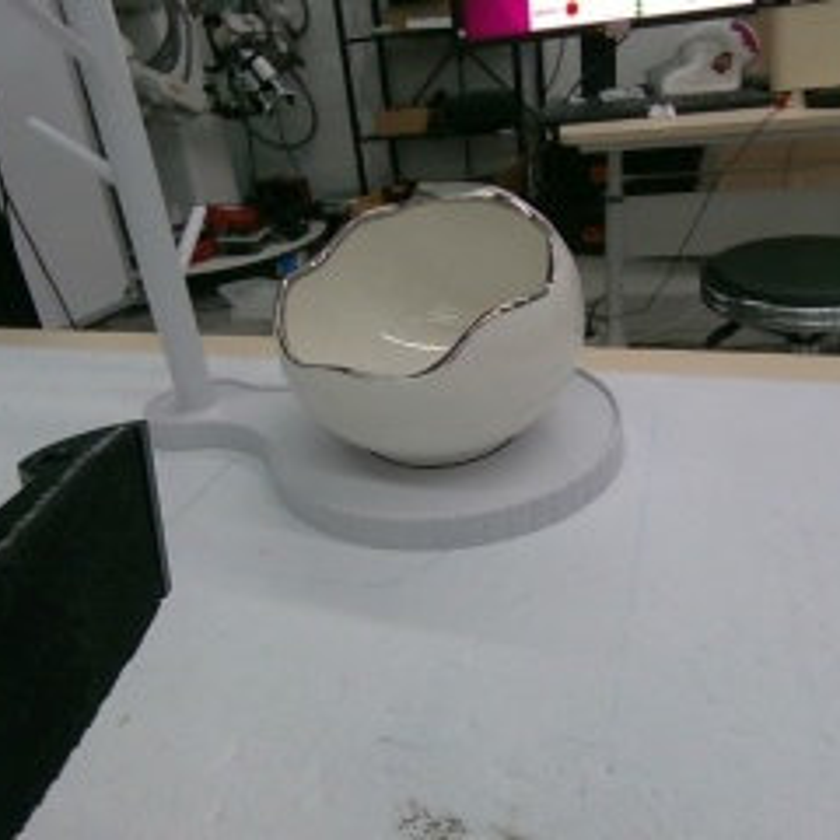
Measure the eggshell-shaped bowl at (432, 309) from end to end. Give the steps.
Physical size ≈ 12.3 cm
Edge pixels: (280, 353), (581, 310)
Apparent size = √((581 - 280)² + (353 - 310)²) = 304 px
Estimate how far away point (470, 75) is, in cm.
292.6
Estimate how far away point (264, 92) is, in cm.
300.4
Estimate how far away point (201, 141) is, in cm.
305.6
